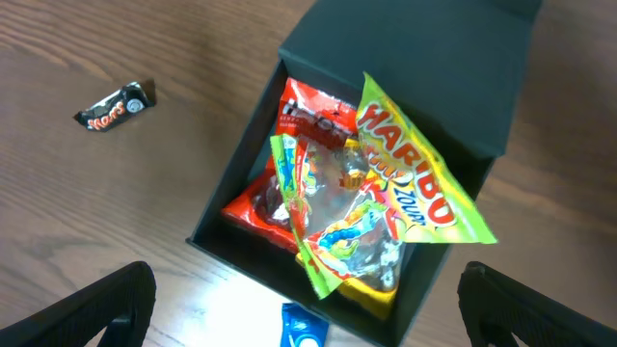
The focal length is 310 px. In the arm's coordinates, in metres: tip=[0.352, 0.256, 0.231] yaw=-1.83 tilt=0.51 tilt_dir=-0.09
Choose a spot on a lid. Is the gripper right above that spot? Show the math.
Lid: pixel (440, 48)
Spot straight below the gripper: (324, 230)
Error right in the image ≈ 0.099 m
Error up in the image ≈ 0.156 m
Image right, in the arm's axes = (cos(yaw), sin(yaw)) = (cos(-1.83), sin(-1.83)) = (-0.256, -0.967)
Image up, in the arm's axes = (-sin(yaw), cos(yaw)) = (0.967, -0.256)
Move = error right × image right + error up × image up = 0.099 × (-0.256, -0.967) + 0.156 × (0.967, -0.256) = (0.126, -0.136) m
New position = tip + move = (0.352, 0.256) + (0.126, -0.136) = (0.478, 0.120) m
Length of the move = √(0.126² + (-0.136)²) = 0.185 m
Lined up (within 0.02 m)? 0.185 ≥ 0.02, so no
